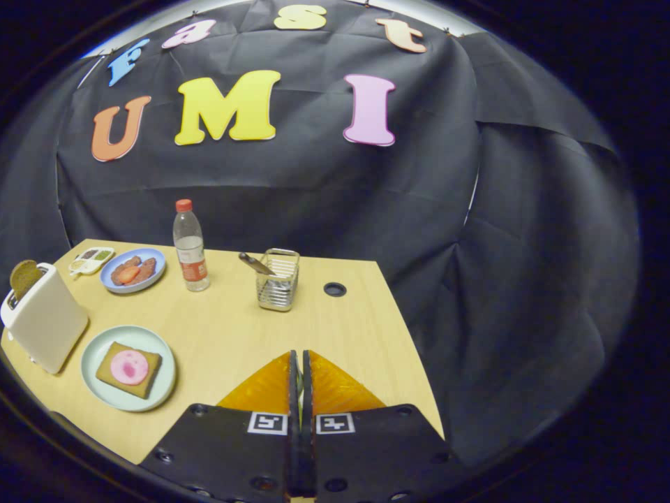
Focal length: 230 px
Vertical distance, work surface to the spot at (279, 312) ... 0.0 centimeters
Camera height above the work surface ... 35.1 centimeters
